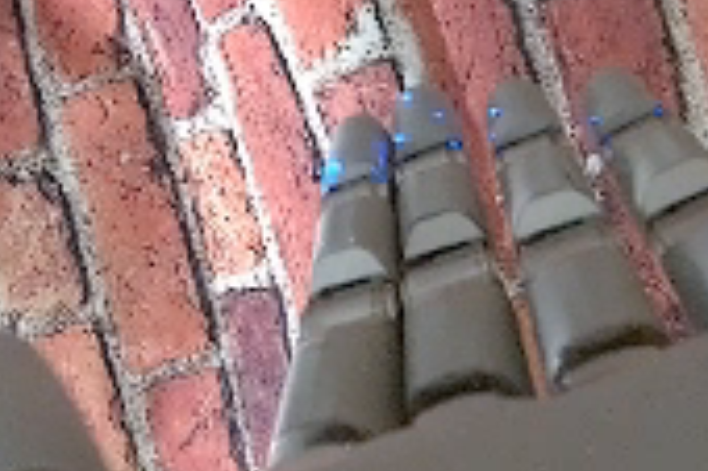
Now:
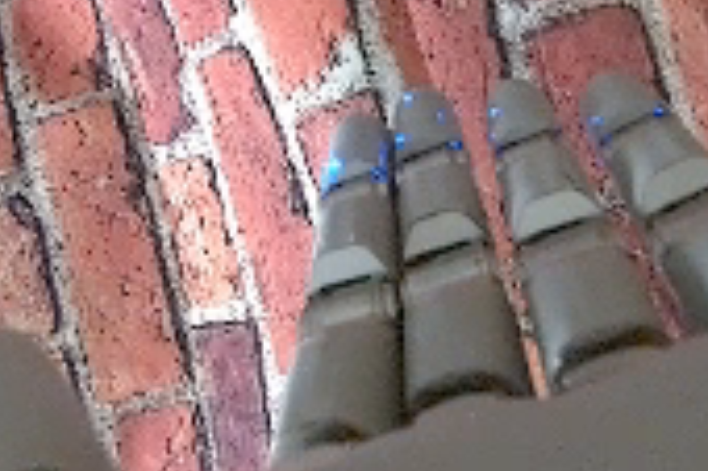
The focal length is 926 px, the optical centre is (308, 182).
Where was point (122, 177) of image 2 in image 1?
[146, 151]
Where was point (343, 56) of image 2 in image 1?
[360, 26]
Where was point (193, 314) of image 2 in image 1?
[217, 283]
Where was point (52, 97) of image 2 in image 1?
[74, 76]
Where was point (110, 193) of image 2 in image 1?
[134, 168]
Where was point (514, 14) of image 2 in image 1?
out of view
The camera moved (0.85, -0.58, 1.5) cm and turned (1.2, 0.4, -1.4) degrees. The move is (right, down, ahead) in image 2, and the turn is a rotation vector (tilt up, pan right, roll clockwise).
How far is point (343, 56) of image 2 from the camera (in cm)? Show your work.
Same point in image 1: (360, 26)
Lens distortion: small, but non-square pixels can throw off triangulation
Estimated depth ≈ 48.7 cm
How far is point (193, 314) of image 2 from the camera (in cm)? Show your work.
Same point in image 1: (217, 283)
Lens distortion: small, but non-square pixels can throw off triangulation
Estimated depth ≈ 59.7 cm
